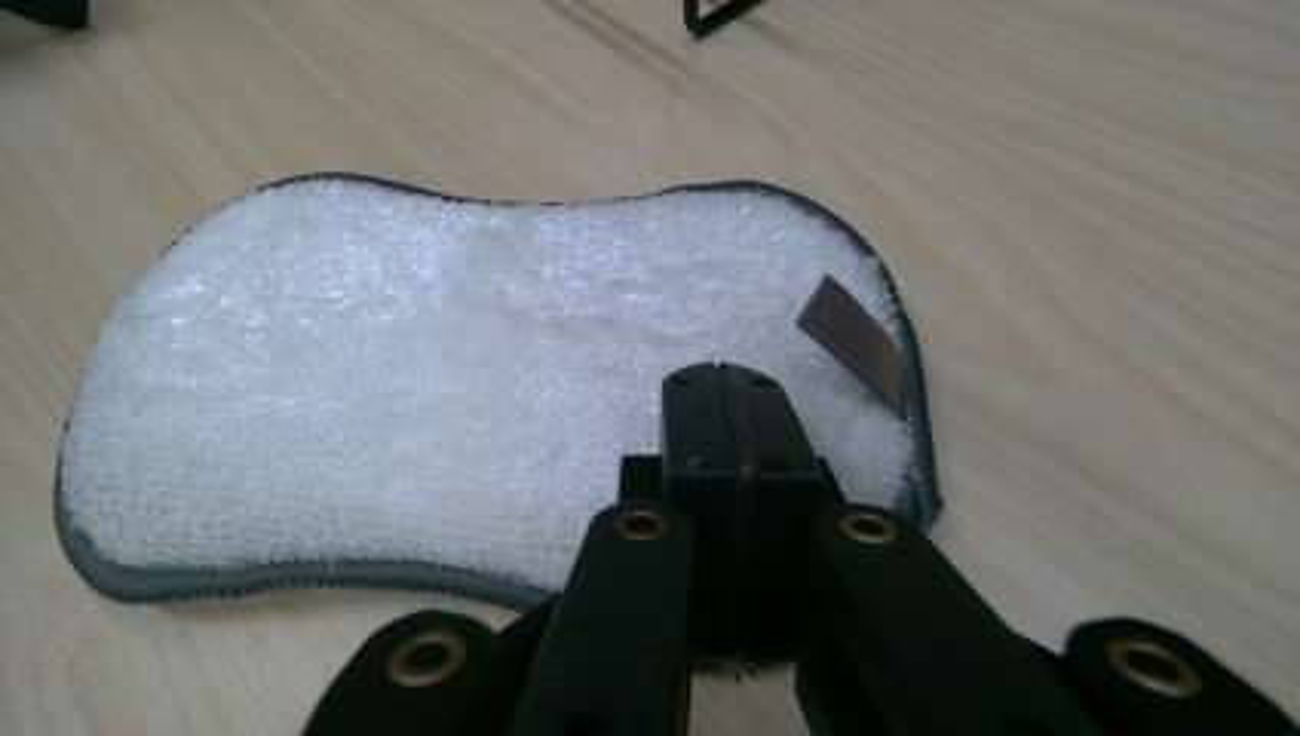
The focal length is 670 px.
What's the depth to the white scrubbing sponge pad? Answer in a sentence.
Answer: The camera is 13.8 centimetres from the white scrubbing sponge pad.
